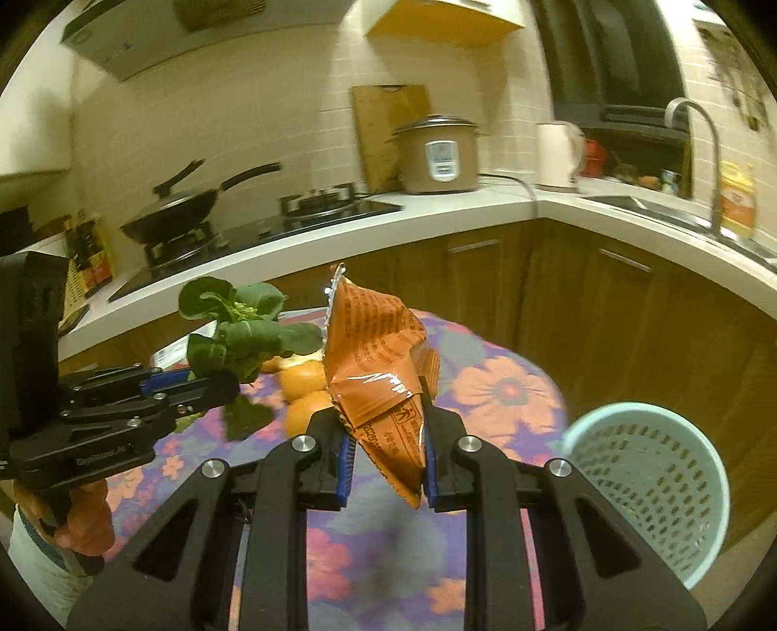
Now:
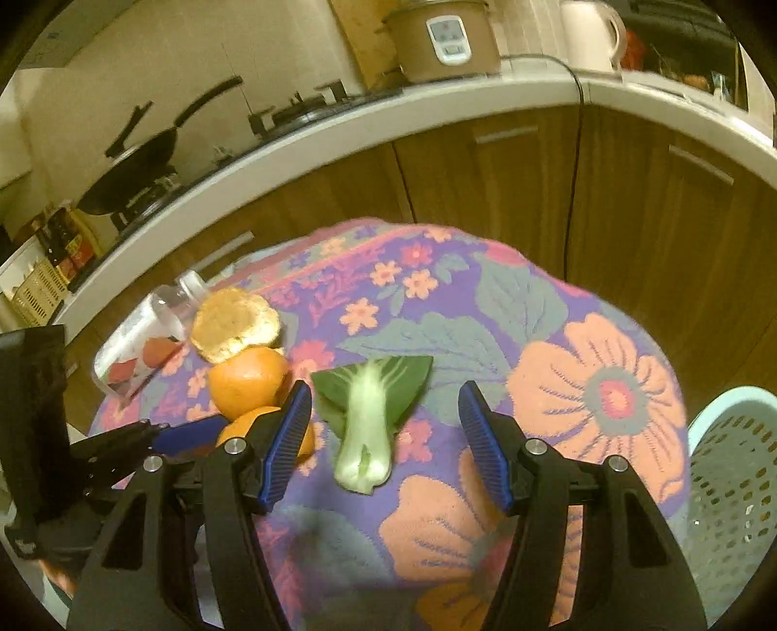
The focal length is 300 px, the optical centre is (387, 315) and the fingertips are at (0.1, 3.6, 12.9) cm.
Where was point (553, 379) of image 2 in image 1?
[475, 382]
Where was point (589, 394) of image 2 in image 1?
[495, 388]
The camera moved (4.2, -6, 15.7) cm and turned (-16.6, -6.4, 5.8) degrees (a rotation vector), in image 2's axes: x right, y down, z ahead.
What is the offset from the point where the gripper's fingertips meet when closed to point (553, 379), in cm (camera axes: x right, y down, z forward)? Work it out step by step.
In image 1: (475, 382)
Lens distortion: large, but it has little effect on this depth
With the camera's turn undone = (475, 382) rotated by (16.6, 6.4, -5.8) degrees = (513, 284)
Shift in y = 284 - 379 = -95 px
Pixels from centre = 284 - 315 = -31 px
Depth = (focal length * move down - pixels from centre * move ahead) / shift = (300 * (-6) - (-31) * 15.7) / (-95) = (-1800 - (-486.7)) / (-95) = -1313.3 / (-95) = 13.8 cm
Right of the camera ~ 8.8 cm
Down from the camera ~ 3.4 cm
Offset = (right, down, depth) - fingertips = (8.8, 3.4, 13.8) - (0.1, 3.6, 12.9) = (8.7, -0.2, 0.9) cm
Between the fingers? no
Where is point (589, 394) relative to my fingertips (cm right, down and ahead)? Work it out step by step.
In image 1: (495, 388)
Lens distortion: large, but it has little effect on this depth
With the camera's turn undone = (495, 388) rotated by (16.6, 6.4, -5.8) degrees = (534, 288)
Shift in y = 288 - 394 = -106 px
Pixels from centre = 288 - 315 = -27 px
Depth = (focal length * move down - pixels from centre * move ahead) / shift = (300 * (-6) - (-27) * 15.7) / (-106) = (-1800 - (-423.9)) / (-106) = -1376.1 / (-106) = 13.0 cm
Right of the camera ~ 10.8 cm
Down from the camera ~ 4.2 cm
Offset = (right, down, depth) - fingertips = (10.8, 4.2, 13.0) - (0.1, 3.6, 12.9) = (10.7, 0.6, 0.1) cm
Between the fingers? no
